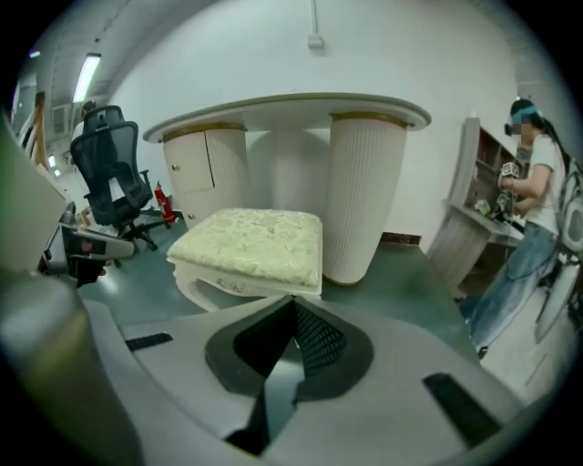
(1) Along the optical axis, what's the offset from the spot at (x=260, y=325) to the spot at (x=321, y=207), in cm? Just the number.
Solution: 87.2
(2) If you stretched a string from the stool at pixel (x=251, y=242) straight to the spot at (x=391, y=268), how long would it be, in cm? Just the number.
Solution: 89.1
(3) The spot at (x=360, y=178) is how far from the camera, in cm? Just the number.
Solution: 40.7
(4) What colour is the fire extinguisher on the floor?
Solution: Red
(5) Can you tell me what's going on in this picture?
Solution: A wide-angle view of a room shows a cushioned stool in front of a white vanity table, with an office chair to the left and a person wearing a headband standing at a desk on the right.
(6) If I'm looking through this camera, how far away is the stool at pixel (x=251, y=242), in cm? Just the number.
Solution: 26.8
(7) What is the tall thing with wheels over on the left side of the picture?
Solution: An office chair
